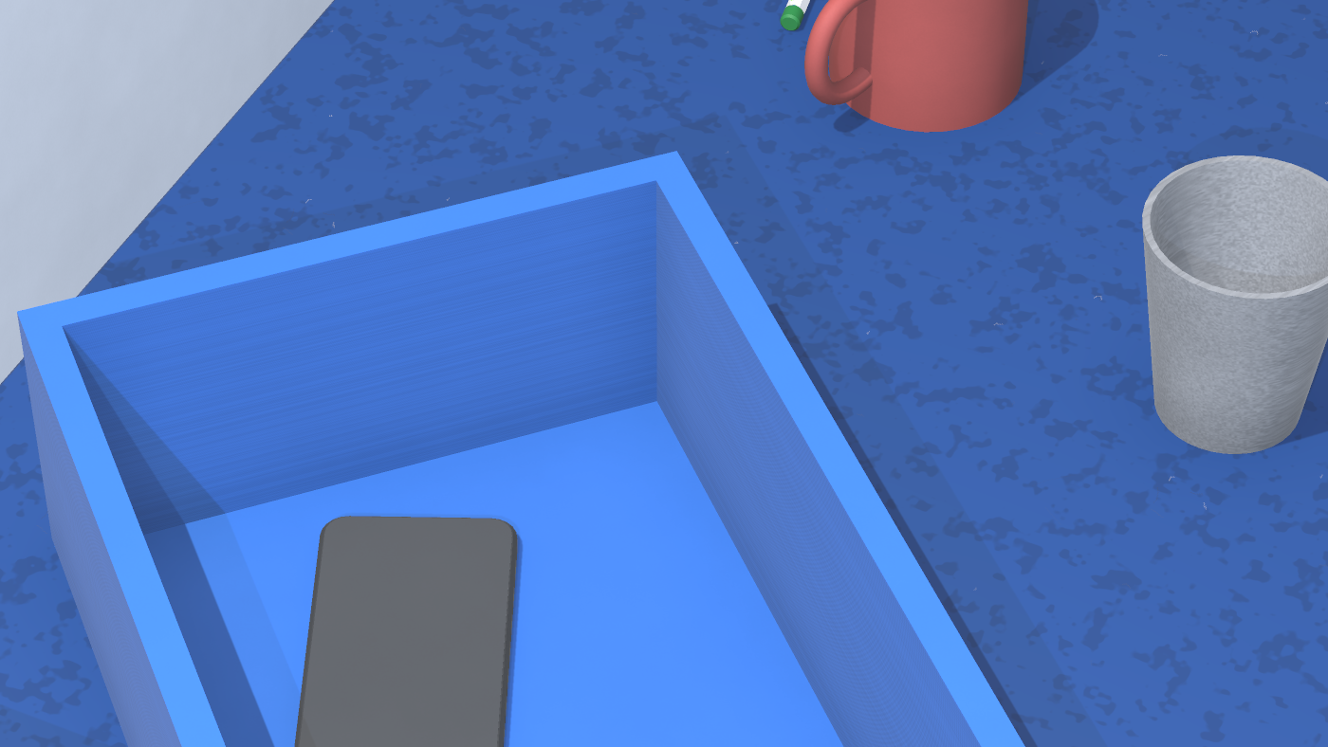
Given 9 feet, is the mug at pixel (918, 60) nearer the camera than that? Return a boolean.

true

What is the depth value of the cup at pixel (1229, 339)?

5.0 feet

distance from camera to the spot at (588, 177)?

5.0 feet

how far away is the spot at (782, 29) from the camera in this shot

5.8 feet

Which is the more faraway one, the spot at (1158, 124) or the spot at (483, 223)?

the spot at (1158, 124)

